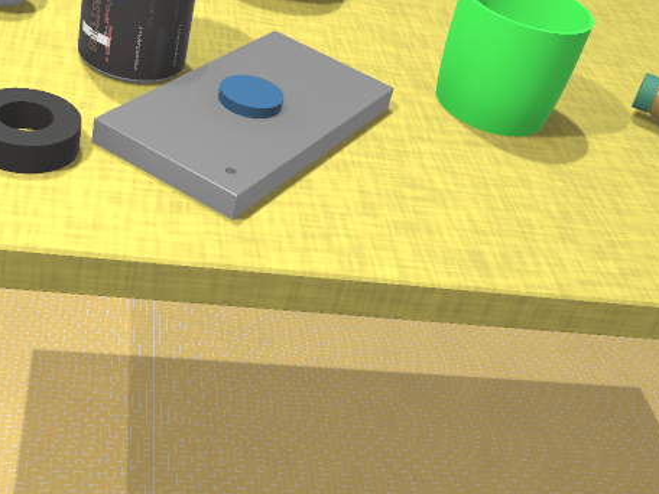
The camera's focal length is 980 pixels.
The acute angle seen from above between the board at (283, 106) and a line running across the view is 60 deg.
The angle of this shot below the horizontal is 36 deg.
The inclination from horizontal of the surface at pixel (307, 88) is 0 deg.
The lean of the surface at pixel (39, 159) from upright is 0 deg.
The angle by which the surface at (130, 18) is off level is 90 deg.
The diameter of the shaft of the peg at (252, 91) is 4.3cm.
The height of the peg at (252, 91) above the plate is 0.8cm.
